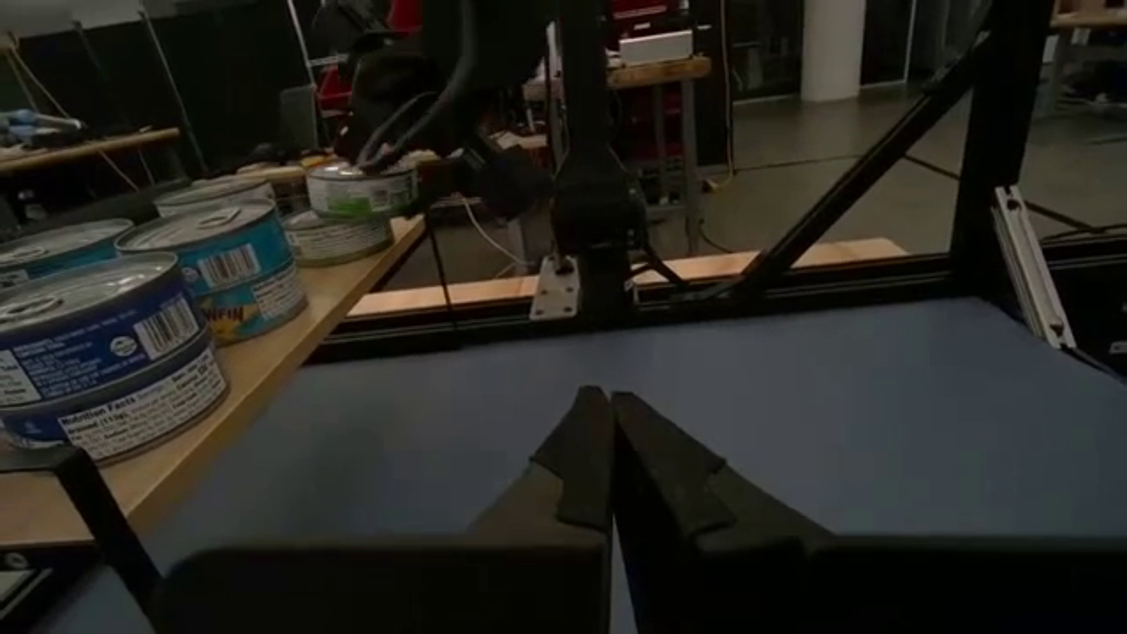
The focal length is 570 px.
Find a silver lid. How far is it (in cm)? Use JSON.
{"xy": [44, 300], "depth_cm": 23.0}
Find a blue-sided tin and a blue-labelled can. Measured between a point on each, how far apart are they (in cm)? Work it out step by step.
Blue-sided tin: at (118, 420), depth ≈ 22.6 cm
Blue-labelled can: at (67, 247), depth ≈ 32.6 cm
Difference in the image plane ≈ 13.6 cm
Depth difference = 32.6 − 22.6 = 10.0 cm
Total distance = √(difference in the image plane² + depth difference²) = √(13.6² + 10.0²) = 16.9 cm
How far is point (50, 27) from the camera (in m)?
3.898
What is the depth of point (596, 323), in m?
0.600
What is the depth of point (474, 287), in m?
0.732
